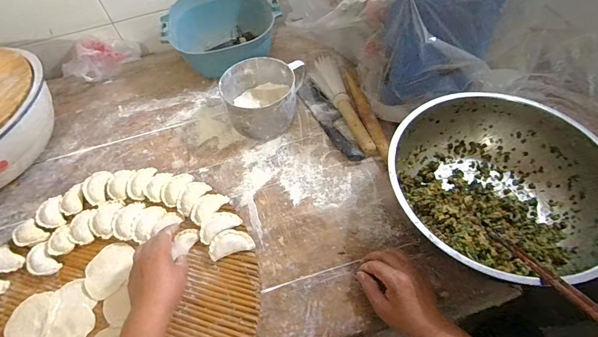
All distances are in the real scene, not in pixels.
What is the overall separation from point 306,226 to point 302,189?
0.070 m

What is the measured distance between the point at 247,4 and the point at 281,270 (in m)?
0.641

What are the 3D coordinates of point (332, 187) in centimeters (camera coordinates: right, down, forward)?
(5.8, 3.4, 59.9)

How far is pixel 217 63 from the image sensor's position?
0.730 metres

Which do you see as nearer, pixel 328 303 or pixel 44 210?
pixel 328 303

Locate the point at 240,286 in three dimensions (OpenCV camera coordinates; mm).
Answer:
(-86, 172, 502)

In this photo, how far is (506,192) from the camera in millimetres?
568

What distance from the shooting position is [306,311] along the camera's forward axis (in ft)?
1.602

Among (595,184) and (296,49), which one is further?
(296,49)

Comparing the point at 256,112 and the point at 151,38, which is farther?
the point at 151,38

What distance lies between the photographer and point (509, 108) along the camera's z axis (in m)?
0.556

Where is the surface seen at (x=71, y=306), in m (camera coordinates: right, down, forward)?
(-0.327, 0.198, 0.490)

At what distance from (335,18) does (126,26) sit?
1.966ft

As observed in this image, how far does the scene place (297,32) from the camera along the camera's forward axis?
847 mm

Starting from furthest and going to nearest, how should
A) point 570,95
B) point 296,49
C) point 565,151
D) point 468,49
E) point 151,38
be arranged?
point 151,38
point 296,49
point 570,95
point 468,49
point 565,151

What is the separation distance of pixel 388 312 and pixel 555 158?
0.363m

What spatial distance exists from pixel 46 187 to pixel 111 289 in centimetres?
27.7

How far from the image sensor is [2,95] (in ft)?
1.946

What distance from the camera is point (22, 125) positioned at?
0.583 meters

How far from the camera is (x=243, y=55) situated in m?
0.715

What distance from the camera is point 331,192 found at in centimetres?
59.5

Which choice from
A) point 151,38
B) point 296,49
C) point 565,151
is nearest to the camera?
point 565,151

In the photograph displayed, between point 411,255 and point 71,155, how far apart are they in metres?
0.677
